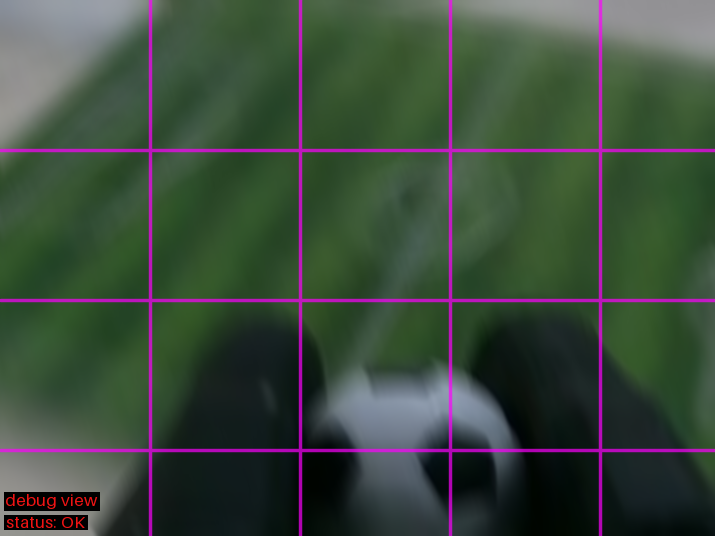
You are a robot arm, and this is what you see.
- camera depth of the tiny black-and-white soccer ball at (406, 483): 7.7 cm.
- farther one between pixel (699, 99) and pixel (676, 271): Pixel (699, 99).
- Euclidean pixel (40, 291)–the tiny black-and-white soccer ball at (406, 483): 18.3 cm.
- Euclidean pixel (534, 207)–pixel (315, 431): 18.6 cm.
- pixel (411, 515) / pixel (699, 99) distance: 24.4 cm.
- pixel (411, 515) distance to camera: 7.6 cm.
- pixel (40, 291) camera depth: 24.0 cm.
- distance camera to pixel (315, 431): 8.1 cm.
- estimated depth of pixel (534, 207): 25.8 cm.
